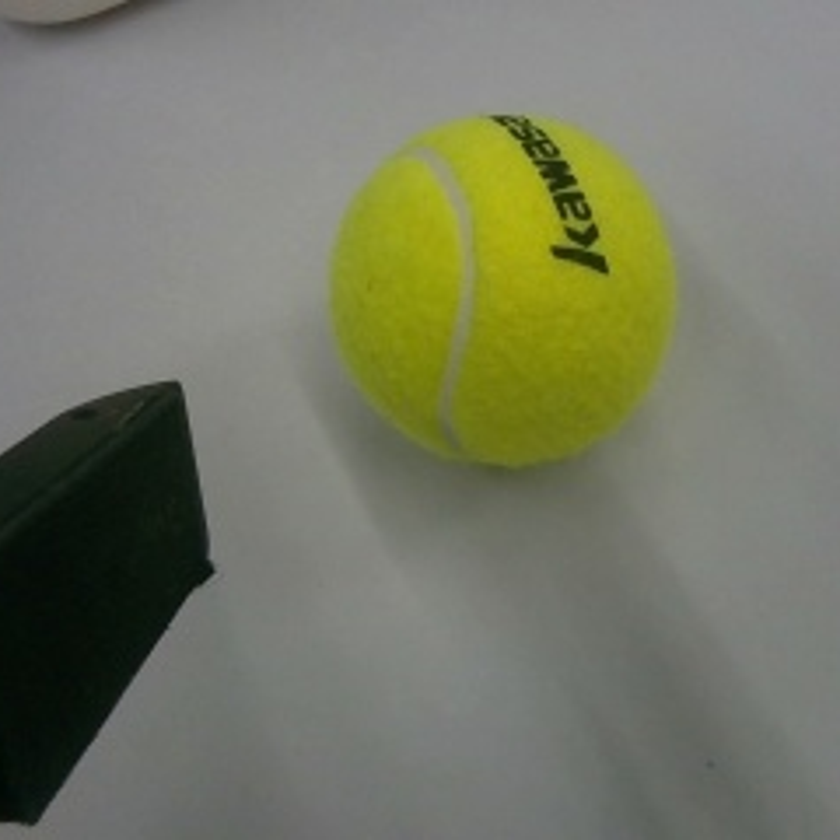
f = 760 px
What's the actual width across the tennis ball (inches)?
2.4
